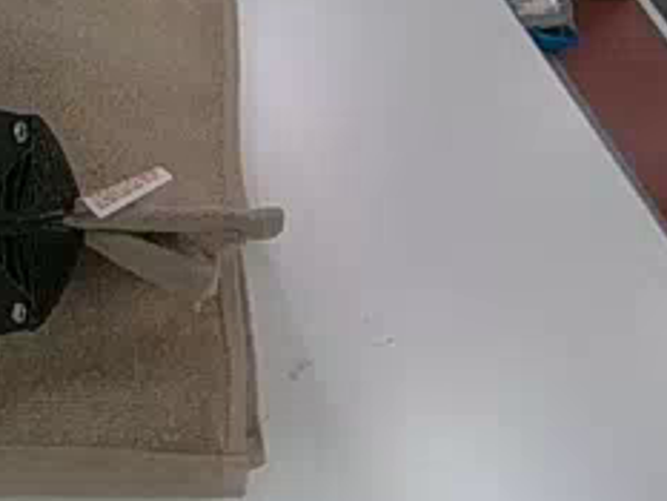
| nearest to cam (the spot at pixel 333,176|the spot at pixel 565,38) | spot at pixel 333,176 |
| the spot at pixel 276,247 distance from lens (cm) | 30 |
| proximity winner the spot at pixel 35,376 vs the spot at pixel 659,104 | spot at pixel 35,376 |
